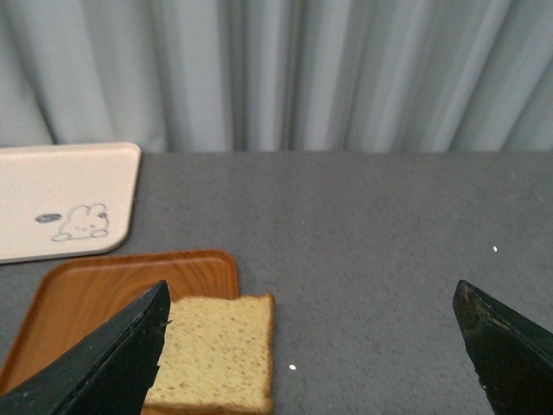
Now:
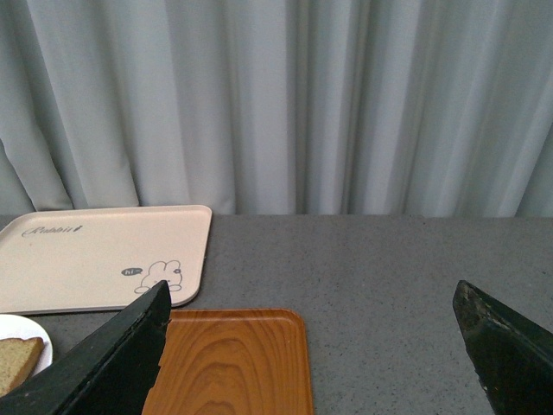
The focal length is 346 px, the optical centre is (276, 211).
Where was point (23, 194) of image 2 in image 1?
out of view
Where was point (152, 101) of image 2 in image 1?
[51, 13]
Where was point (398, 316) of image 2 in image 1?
[335, 250]
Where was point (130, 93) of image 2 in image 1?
[19, 0]
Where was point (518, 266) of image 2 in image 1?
[447, 198]
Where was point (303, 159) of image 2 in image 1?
[240, 90]
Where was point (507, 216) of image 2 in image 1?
[441, 150]
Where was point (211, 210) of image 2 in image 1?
[139, 148]
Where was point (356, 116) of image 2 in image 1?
[295, 41]
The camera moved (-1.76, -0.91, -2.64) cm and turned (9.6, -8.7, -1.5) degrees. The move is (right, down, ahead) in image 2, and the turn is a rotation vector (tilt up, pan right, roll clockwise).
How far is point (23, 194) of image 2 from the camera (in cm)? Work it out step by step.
Same point in image 1: out of view, so can't triangulate
Estimated depth ≈ 66.6 cm
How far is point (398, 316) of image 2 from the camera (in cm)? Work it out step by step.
Same point in image 1: (335, 250)
Lens distortion: small
With the camera's turn undone = (335, 250) rotated by (-9.6, 8.7, 1.5) degrees = (392, 316)
Disparity in x = 392 - 398 = -6 px, too small to triangulate
Estimated depth ≈ 45.9 cm
